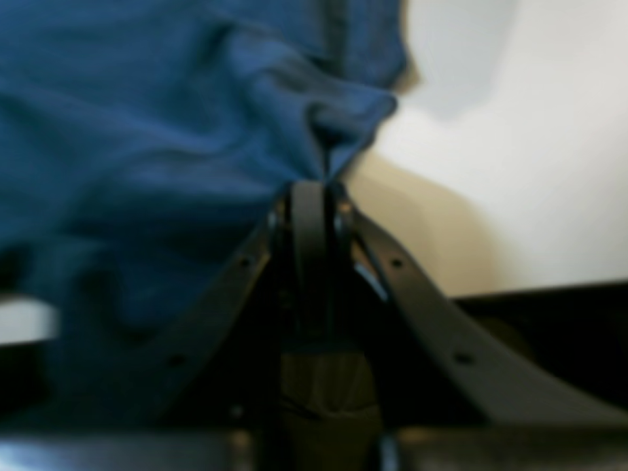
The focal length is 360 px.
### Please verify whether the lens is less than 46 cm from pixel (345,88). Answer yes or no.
yes

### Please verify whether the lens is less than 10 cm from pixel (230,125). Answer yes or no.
no

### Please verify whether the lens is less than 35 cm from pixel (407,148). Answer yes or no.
yes

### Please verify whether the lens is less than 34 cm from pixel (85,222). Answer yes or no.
yes

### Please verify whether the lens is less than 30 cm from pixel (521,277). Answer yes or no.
yes

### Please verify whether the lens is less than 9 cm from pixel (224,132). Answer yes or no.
no

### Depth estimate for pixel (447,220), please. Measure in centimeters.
Looking through the camera, pixel (447,220) is about 19.3 cm away.

